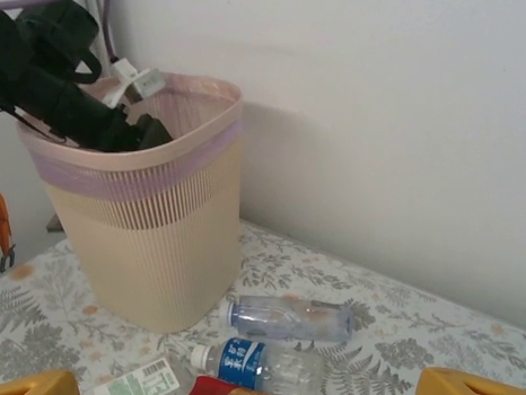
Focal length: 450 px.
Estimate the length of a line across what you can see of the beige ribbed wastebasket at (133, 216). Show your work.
Real span ≈ 24.2 cm
Endpoints: (69, 238), (239, 180)
Span in pixels = √((239 − 69)² + (238 − 180)²) = 180 px
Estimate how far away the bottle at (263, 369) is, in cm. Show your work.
Real span ≈ 16.3 cm
Endpoints: (191, 354), (321, 382)
Span in pixels = √((321 − 191)² + (382 − 354)²) = 133 px
Distance from the camera = focal length × real span ÷ span in pixels = 450 × 16.3 ÷ 133 = 55.2 cm
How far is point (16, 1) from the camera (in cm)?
45.2
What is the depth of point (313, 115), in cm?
71.9
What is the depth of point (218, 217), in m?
0.59
